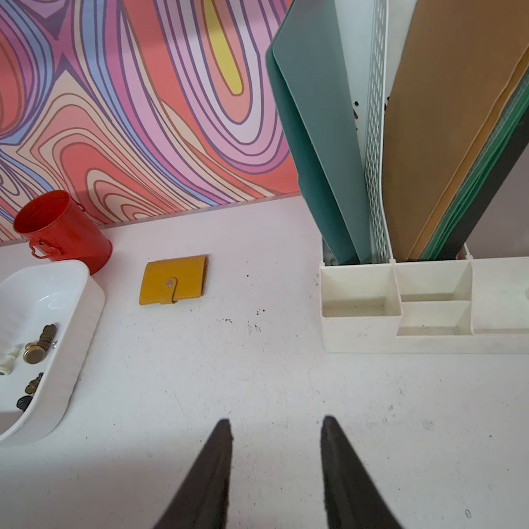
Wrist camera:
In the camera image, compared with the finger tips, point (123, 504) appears lower.
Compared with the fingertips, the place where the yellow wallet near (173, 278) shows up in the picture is higher.
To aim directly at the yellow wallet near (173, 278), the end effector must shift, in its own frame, down.
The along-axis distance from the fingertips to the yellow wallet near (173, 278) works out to 35.7 cm.
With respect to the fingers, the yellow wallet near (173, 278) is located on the left.
